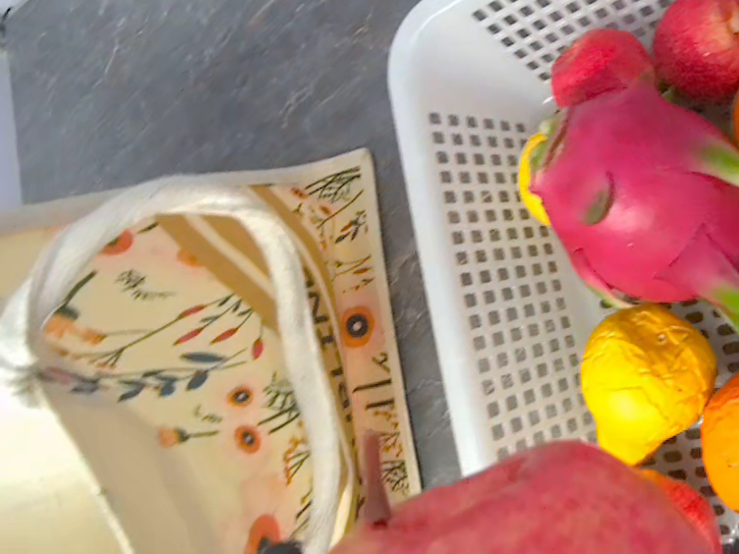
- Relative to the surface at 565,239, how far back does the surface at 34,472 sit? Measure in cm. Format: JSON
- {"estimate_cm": 16.6}
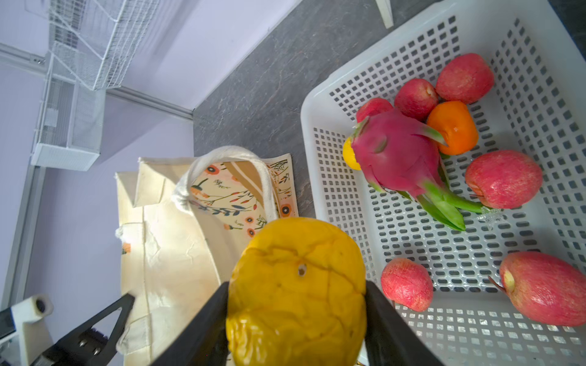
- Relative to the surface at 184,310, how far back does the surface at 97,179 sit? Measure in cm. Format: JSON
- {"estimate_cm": 28.9}
